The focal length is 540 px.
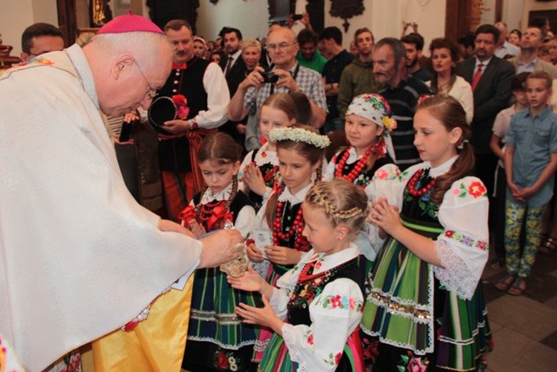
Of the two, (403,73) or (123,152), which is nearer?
(403,73)

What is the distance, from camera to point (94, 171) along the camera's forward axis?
1538 mm

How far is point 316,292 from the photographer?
6.36 ft

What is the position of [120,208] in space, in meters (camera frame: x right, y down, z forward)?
(-0.45, 0.06, 1.54)

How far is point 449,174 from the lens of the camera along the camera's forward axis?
2269 millimetres

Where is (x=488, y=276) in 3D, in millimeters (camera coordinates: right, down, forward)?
(1662, 714, 4247)

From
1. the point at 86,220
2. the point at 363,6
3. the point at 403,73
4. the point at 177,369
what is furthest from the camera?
the point at 363,6

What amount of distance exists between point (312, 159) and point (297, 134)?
161mm

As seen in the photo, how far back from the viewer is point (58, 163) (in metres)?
1.50

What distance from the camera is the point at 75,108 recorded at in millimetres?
1601

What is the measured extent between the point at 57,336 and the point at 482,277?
3.49m

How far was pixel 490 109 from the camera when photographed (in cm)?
476

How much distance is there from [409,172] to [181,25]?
244 cm

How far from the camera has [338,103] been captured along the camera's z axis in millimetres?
5334

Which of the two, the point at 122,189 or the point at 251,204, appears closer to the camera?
the point at 122,189

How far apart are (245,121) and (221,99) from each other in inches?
37.4

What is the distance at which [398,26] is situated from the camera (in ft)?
27.4

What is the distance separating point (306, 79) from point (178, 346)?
2.68 meters

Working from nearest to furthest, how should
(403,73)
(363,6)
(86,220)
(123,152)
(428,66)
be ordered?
(86,220)
(403,73)
(123,152)
(428,66)
(363,6)

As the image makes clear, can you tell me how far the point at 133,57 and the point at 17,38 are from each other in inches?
148

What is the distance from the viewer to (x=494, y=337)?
131 inches

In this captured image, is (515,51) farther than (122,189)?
Yes

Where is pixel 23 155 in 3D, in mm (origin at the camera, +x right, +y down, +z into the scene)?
(-706, -86, 1484)
